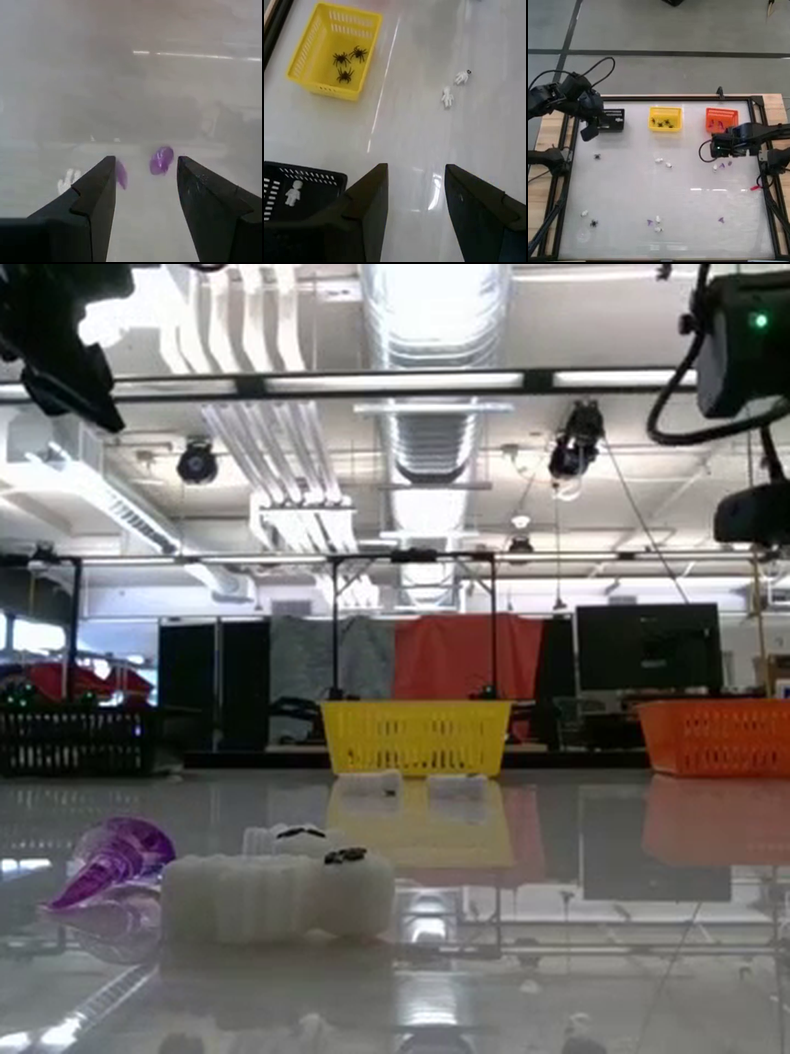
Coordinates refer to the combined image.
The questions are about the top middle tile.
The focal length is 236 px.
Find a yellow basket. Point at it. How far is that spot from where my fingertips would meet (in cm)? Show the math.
Where the fingertips would meet: at (418, 174), depth ≈ 11.0 cm
Yellow basket: at (334, 49), depth ≈ 41.7 cm
Ahead = object depth - fingertip depth = 41.7 - 11.0 = 30.7 cm
Right of the fingertips ≈ -12.0 cm
Down from the fingertips ≈ -16.8 cm
Total distance = sqrt(ahead^2 + right^2 + down^2) = sqrt(30.7^2 + (-12.0)^2 + (-16.8)^2) = 37.0 cm
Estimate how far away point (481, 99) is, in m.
0.406
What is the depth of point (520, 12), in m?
0.475
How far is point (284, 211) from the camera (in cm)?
32.4
